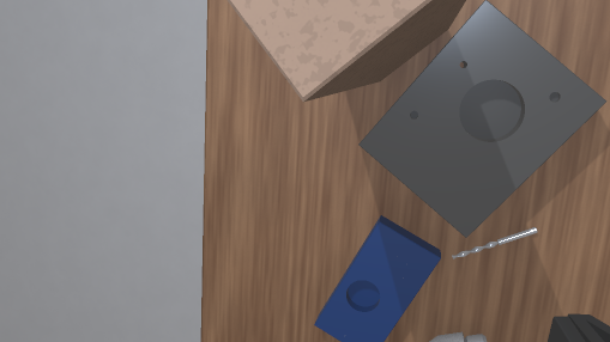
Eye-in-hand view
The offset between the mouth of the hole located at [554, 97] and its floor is 0.3cm.
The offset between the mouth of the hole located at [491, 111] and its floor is 1.3cm.
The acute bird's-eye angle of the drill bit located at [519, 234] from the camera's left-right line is 24°.
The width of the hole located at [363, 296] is 2.3cm.
